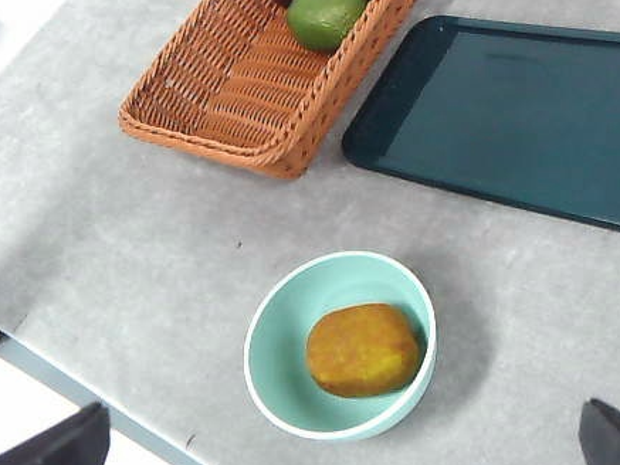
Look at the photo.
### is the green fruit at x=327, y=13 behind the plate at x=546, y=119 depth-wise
Yep.

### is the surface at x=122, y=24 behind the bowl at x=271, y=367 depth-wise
Yep.

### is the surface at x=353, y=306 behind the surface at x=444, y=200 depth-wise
Nope.

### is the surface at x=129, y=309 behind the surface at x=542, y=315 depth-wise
Yep.

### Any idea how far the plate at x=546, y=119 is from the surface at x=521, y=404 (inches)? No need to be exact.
Just about 8 inches.

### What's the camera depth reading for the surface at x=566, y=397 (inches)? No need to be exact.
Depth: 14 inches.

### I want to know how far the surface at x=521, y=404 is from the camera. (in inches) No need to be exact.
14 inches.

